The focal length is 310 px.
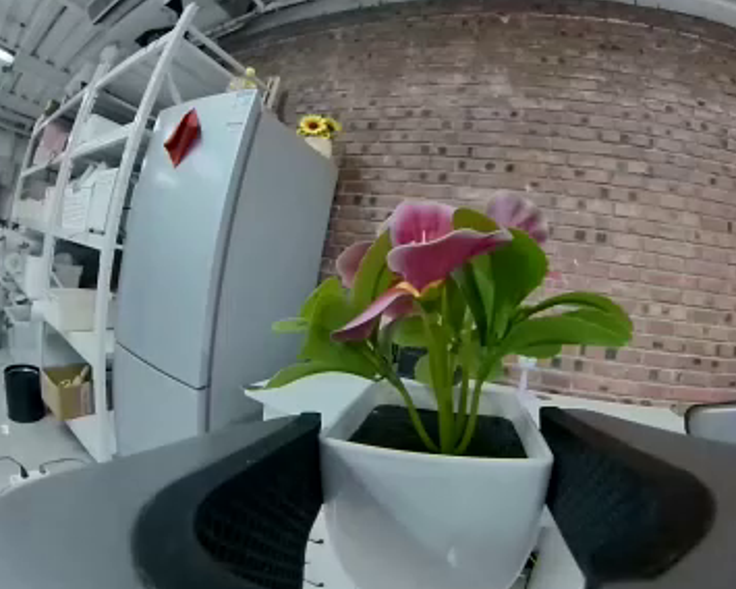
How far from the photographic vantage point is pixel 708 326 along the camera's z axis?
0.735 m

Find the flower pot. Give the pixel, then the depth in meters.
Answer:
[436,517], 0.080 meters

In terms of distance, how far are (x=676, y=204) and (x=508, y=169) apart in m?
0.679

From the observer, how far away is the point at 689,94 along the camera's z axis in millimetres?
707

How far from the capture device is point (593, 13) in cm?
85.7

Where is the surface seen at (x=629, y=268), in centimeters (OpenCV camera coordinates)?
(92.1, -7.0, 87.2)

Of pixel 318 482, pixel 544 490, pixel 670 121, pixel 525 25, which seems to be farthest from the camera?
pixel 525 25

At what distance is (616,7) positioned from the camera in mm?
803

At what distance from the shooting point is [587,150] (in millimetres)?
924

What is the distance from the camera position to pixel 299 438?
8.5cm

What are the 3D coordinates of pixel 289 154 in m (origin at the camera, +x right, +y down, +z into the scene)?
(-0.280, -0.468, 1.005)

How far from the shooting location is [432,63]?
3.919ft

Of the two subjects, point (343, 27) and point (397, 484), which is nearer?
point (397, 484)

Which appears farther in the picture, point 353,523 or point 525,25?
point 525,25

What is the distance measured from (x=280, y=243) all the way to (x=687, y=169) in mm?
1563

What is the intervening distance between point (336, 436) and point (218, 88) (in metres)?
1.833

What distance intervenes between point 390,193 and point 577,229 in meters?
0.761

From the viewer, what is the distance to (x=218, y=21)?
5.384 feet
